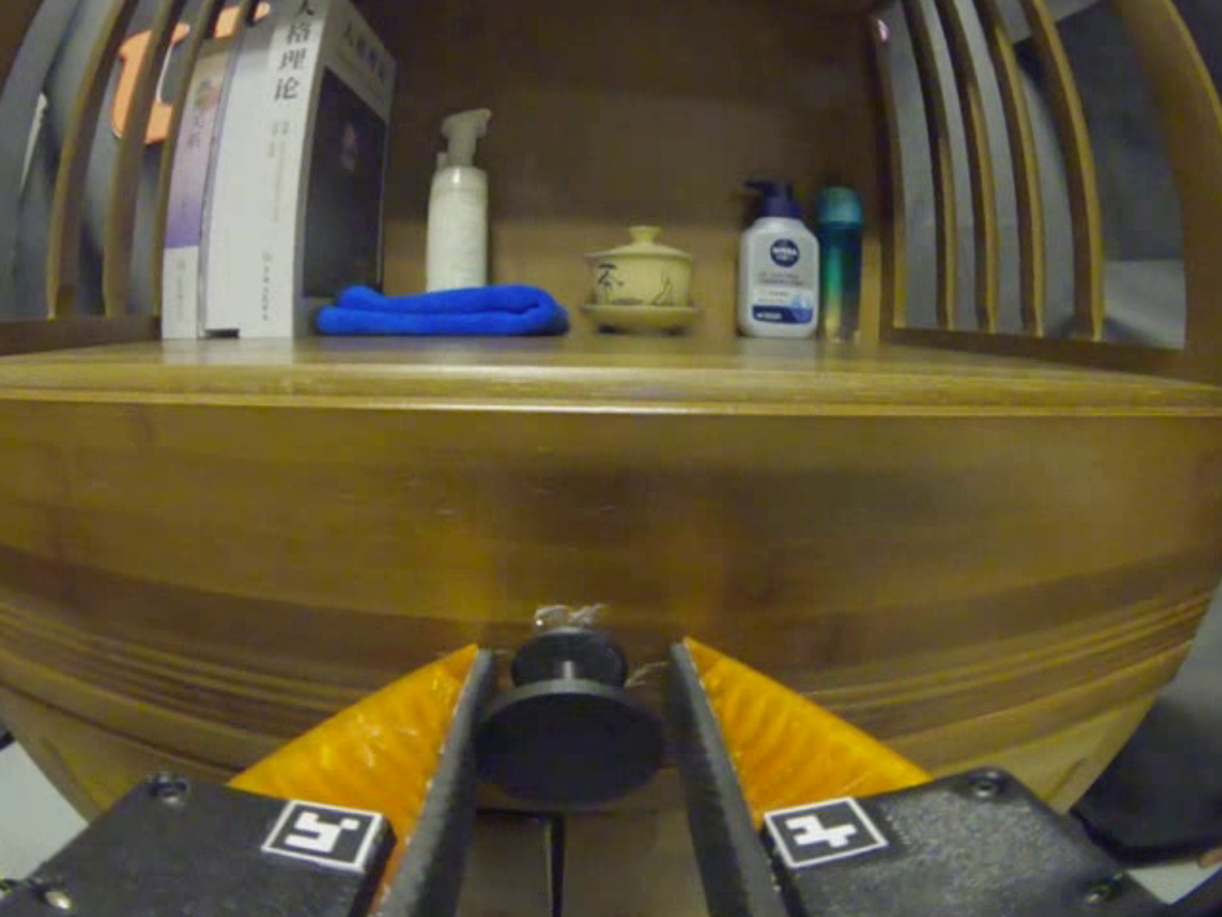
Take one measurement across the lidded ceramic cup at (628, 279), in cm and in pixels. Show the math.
Real size ≈ 7.7 cm
Edges: (590, 279), (690, 279)
Size in the image = 690 - 590 = 100 px
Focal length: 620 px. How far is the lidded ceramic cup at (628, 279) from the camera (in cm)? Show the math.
Depth = focal length · real size / size in the image = 620 · 7.7 / 100 = 47.7 cm
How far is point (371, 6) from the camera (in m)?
0.460
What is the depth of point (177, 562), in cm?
15.0
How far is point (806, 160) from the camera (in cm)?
50.3
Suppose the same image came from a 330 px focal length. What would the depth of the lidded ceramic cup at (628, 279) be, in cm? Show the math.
Depth = focal length · real size / size in the image = 330 · 7.7 / 100 = 25.4 cm
